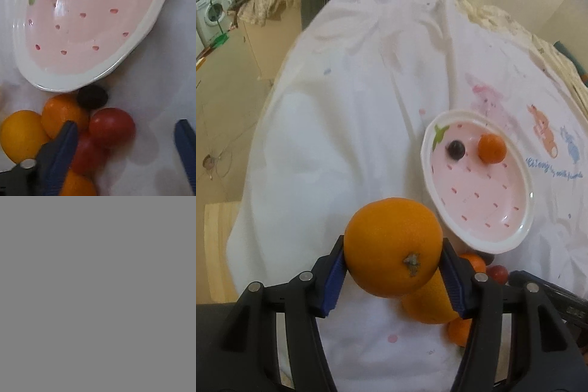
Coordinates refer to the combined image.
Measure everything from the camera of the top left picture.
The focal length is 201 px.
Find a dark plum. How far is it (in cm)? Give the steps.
Pixel: (93, 97)
Opposite edges: (77, 102), (107, 91)
Apparent span = sqrt((107 - 77)^2 + (102 - 91)^2) = 32 px
Physical span: about 2.6 cm
Distance from the camera = focal length * physical span / apparent span = 201 * 2.6 / 32 = 16.3 cm
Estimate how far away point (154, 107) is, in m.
0.14
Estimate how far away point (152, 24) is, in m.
0.12
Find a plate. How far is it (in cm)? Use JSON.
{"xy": [141, 32], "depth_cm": 12.1}
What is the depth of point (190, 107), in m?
0.12
